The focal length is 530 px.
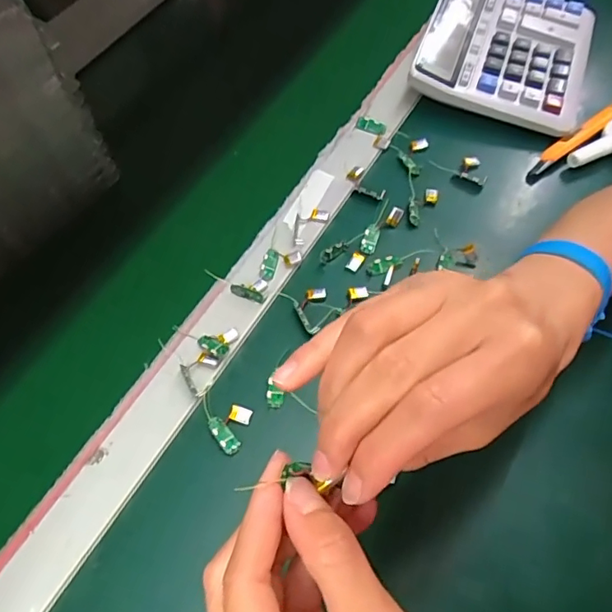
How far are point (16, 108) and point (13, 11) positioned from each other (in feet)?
0.204

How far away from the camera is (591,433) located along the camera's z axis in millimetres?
355

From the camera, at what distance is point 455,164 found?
473 mm

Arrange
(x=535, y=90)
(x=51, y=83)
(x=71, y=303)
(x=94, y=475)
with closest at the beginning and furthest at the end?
(x=94, y=475) < (x=51, y=83) < (x=535, y=90) < (x=71, y=303)

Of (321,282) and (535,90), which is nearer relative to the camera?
(321,282)

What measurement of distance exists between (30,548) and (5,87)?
0.307 meters

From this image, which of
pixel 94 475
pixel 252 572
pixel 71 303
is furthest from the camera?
pixel 71 303

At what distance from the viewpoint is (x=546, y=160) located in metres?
0.463

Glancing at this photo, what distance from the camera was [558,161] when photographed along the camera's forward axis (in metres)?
0.462

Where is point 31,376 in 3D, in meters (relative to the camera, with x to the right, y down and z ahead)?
(-0.305, 0.078, 0.589)

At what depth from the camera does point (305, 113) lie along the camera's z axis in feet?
4.772

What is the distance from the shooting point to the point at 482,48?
0.500 m

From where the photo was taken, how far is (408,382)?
0.178m

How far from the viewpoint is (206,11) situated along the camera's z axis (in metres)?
1.242

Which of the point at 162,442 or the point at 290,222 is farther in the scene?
the point at 290,222

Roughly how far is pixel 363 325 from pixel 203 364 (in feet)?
0.746

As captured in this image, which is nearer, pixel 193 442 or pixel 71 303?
pixel 193 442

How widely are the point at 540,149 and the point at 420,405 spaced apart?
39.8 cm

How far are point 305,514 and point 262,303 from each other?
23.8 centimetres

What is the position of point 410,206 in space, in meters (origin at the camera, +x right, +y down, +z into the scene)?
(0.088, -0.084, 0.446)

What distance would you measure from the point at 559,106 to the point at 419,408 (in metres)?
0.407

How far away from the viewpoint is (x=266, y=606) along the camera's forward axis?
0.560ft

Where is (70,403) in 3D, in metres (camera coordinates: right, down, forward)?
(-0.281, 0.116, 0.631)
